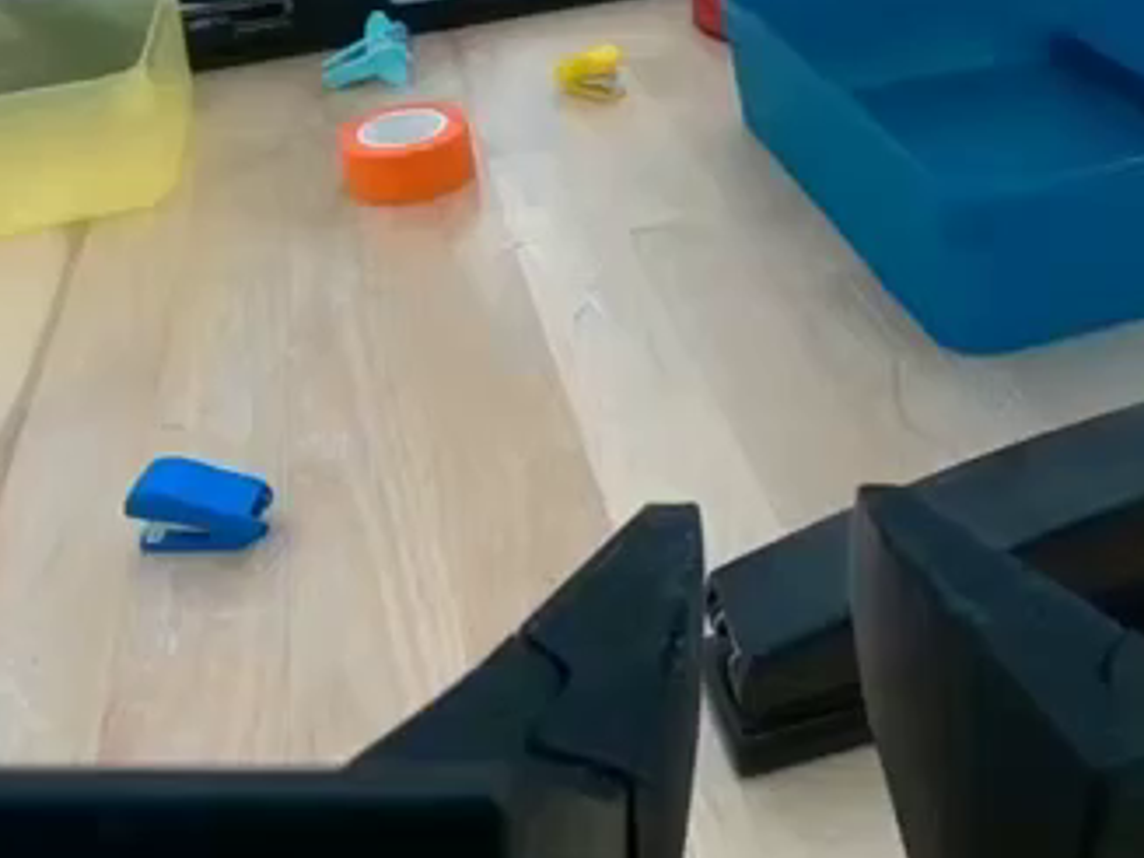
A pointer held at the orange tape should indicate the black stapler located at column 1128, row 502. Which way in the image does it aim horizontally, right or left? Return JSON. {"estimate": "right"}
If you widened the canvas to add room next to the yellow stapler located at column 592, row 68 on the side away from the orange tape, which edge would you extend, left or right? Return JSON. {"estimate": "right"}
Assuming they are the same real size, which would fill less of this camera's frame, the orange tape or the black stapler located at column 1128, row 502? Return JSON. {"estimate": "the orange tape"}
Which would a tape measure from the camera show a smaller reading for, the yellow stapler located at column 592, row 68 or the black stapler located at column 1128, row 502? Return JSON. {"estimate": "the black stapler"}
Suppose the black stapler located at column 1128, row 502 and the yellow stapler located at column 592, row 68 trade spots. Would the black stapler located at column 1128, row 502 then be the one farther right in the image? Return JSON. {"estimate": "no"}
